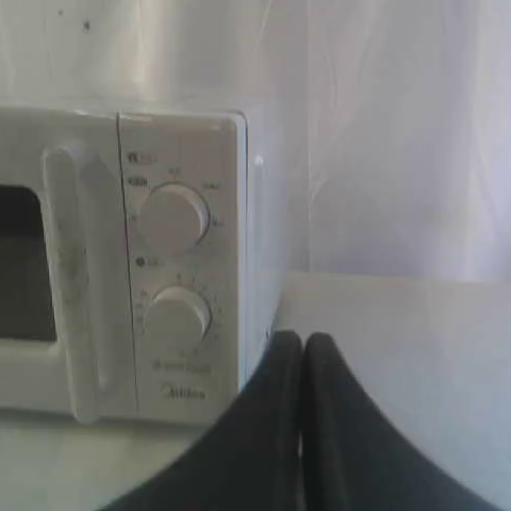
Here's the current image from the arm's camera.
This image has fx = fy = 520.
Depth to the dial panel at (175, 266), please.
35.1 cm
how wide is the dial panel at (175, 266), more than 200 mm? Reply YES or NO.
NO
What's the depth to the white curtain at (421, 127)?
67.5 cm
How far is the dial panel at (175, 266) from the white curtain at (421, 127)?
43.2 cm
